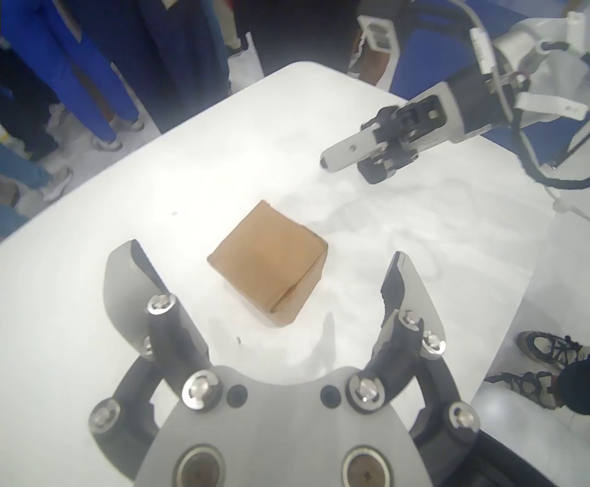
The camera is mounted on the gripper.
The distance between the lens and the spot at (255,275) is 185 mm.
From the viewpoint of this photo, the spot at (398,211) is 308 mm away.
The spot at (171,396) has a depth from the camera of 219 mm.
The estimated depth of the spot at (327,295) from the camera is 260 mm.
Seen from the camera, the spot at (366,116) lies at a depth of 411 mm.
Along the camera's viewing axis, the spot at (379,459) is 45 mm out.
